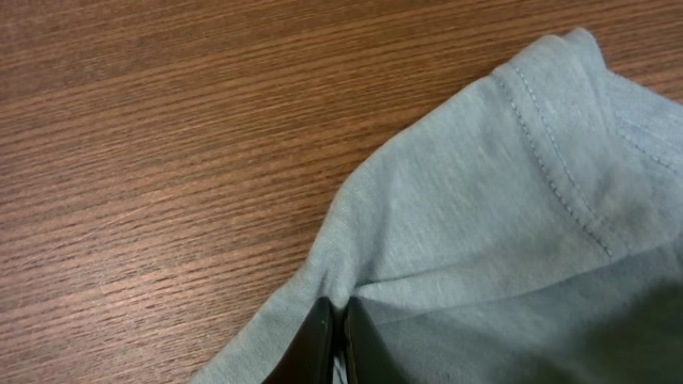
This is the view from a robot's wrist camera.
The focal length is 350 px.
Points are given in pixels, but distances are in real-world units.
Point (x=486, y=28) lies at a distance from point (x=391, y=363) of about 119 millimetres.
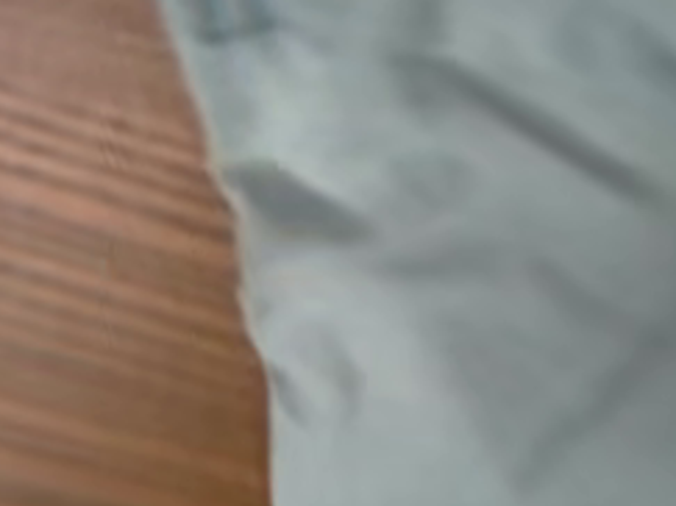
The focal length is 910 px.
Point (x=326, y=184) lies at a distance from point (x=479, y=318) of about 45 millimetres.
